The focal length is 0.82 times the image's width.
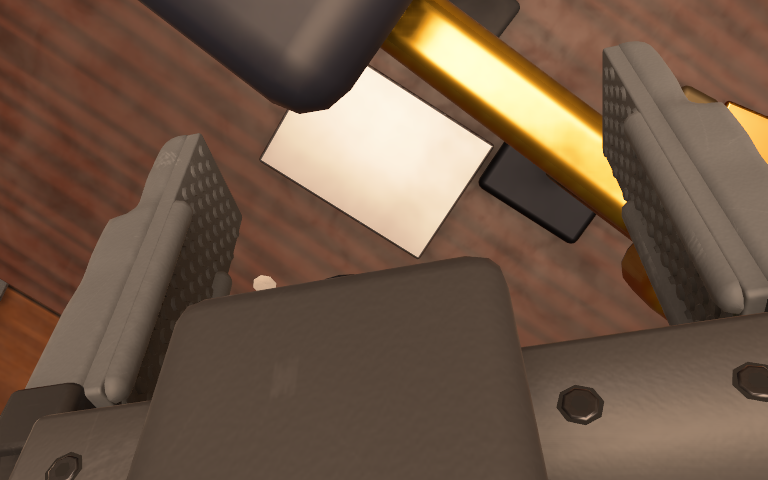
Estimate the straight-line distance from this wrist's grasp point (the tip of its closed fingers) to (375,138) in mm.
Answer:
431

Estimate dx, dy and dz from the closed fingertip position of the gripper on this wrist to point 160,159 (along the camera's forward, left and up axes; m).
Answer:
(-0.009, 0.057, -0.006)

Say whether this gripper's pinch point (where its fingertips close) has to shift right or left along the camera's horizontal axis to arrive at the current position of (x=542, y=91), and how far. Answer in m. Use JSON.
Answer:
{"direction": "right", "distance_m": 0.047}

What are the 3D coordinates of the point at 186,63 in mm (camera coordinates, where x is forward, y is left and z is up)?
(589, 184, 165)

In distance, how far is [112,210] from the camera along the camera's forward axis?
0.63m

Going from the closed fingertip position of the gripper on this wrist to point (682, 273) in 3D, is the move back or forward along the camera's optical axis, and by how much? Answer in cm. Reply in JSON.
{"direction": "back", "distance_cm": 4.7}

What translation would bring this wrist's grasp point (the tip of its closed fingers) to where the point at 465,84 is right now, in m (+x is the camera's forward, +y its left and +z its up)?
(0.054, -0.022, 0.027)

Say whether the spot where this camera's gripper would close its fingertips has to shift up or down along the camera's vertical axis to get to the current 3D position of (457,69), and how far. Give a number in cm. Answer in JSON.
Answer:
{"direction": "up", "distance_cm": 3.2}

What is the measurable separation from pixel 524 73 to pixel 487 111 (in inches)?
0.66

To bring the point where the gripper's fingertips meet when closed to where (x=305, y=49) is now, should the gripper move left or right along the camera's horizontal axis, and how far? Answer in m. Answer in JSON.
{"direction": "left", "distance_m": 0.026}

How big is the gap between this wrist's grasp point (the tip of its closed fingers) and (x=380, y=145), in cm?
43.1

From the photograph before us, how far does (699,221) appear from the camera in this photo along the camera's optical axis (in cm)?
9.6

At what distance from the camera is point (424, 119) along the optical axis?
0.57 m

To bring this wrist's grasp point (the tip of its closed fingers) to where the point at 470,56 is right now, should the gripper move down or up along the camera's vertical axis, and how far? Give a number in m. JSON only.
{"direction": "up", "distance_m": 0.036}

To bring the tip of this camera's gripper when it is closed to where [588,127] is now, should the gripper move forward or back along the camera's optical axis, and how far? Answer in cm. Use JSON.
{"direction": "forward", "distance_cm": 5.0}

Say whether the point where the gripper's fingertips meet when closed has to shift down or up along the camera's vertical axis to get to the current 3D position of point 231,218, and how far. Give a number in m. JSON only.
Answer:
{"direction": "down", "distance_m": 0.019}

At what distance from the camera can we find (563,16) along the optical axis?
1.829 ft

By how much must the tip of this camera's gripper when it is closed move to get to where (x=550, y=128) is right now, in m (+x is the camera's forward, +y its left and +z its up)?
(0.051, -0.050, 0.012)

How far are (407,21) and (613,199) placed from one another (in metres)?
0.09
